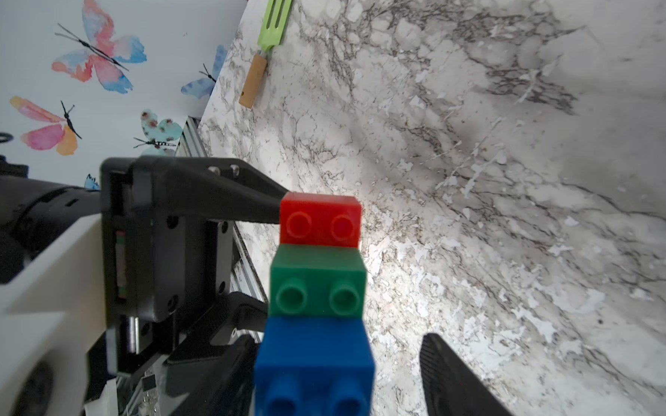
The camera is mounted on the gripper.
If I'm looking through this camera, how far away is the spot at pixel x=501, y=303? Use meters. Roughly is fine. Just the number. -> 0.20
How much distance separates the camera from the spot at pixel x=35, y=81? Use meters. Roughly is fine. Just the number. -> 0.45
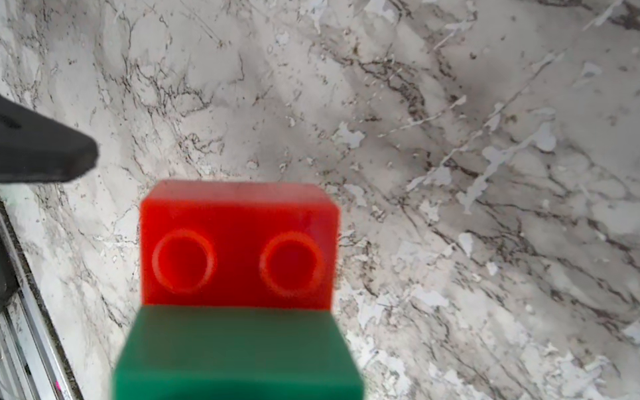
If I'm looking through this camera, how far away is the spot at pixel x=353, y=3? Use meters. Roughly is fine. Just the number. -> 0.24
How much distance separates the camera from the spot at pixel x=619, y=390? Use meters. Roughly is fine. Just the number. -> 0.19
